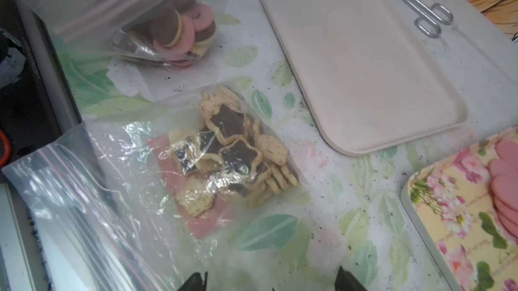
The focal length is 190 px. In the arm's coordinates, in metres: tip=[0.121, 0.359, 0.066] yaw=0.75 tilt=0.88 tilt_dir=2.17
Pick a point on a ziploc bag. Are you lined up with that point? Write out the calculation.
Ziploc bag: at (110, 191)
Going straight down, the gripper lands at: (259, 272)
Gap right in the picture ~ -0.116 m
Gap up in the picture ~ 0.052 m
Picture right, in the arm's axes = (cos(yaw), sin(yaw)) = (cos(0.75), sin(0.75)) = (0.732, 0.682)
Picture up, in the arm's axes = (-sin(yaw), cos(yaw)) = (-0.682, 0.732)
Move = gap right * picture right + gap up * picture up = -0.116 * (0.732, 0.682) + 0.052 * (-0.682, 0.732) = (-0.120, -0.041) m
Goal = tip + move = (0.121, 0.359) + (-0.120, -0.041) = (0.001, 0.318) m
Length of the move = sqrt((-0.120)**2 + (-0.041)**2) = 0.127 m
Lined up (within 0.02 m)? 0.127 >= 0.02, so no
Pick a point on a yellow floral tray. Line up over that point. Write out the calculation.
Yellow floral tray: at (479, 256)
Going straight down, the gripper lands at: (259, 272)
Gap right in the picture ~ 0.215 m
Gap up in the picture ~ 0.012 m
Picture right, in the arm's axes = (cos(yaw), sin(yaw)) = (cos(0.75), sin(0.75)) = (0.732, 0.682)
Picture up, in the arm's axes = (-sin(yaw), cos(yaw)) = (-0.682, 0.732)
Move = gap right * picture right + gap up * picture up = 0.215 * (0.732, 0.682) + 0.012 * (-0.682, 0.732) = (0.149, 0.155) m
Goal = tip + move = (0.121, 0.359) + (0.149, 0.155) = (0.270, 0.514) m
Length of the move = sqrt(0.149**2 + 0.155**2) = 0.215 m
Lined up to begin with (within 0.02 m)? 0.215 >= 0.02, so no
